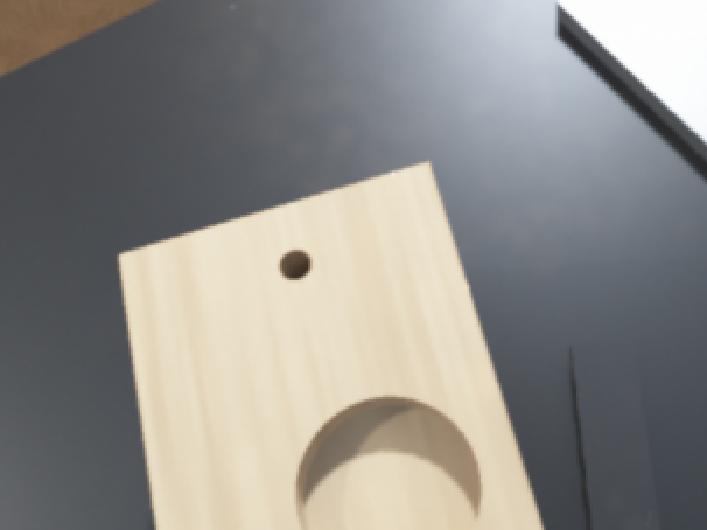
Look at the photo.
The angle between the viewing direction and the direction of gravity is 25 deg.
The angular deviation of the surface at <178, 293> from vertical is 90 deg.
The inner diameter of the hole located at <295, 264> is 8 mm.
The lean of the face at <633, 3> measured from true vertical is 90 deg.
